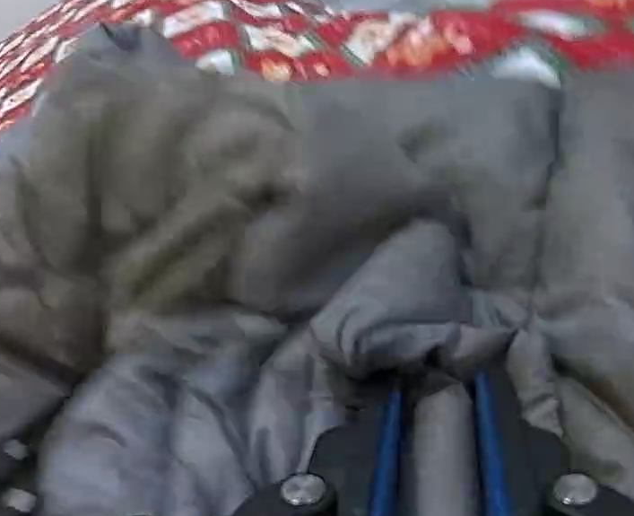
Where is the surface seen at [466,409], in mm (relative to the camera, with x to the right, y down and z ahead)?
(29, 31, 104)

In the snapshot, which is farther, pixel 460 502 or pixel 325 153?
pixel 325 153

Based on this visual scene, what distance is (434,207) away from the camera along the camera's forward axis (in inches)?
5.46

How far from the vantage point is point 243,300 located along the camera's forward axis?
145 millimetres

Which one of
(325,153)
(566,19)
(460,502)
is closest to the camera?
(460,502)

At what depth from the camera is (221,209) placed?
0.145 metres

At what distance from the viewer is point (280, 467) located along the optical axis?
12.0 cm

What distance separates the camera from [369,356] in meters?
0.112

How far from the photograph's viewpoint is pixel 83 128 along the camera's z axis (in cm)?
15.1

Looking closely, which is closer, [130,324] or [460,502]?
[460,502]

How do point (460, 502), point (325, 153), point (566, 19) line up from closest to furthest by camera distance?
point (460, 502) < point (325, 153) < point (566, 19)

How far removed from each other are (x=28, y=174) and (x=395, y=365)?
123 mm

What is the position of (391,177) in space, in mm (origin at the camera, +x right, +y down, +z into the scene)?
(19, -21, 139)

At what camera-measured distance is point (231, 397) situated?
135 millimetres

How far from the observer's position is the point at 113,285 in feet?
0.515

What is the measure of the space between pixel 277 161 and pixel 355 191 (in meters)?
0.023

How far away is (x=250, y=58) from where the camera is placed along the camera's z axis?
1.246 feet

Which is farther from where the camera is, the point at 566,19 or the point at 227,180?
the point at 566,19

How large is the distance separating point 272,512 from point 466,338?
0.056m

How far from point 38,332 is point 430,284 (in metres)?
0.117

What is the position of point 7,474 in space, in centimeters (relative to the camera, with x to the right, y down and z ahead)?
(-9.0, 5.9, 12.8)

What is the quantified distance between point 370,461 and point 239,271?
7.1 cm

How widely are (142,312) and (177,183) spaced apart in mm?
38
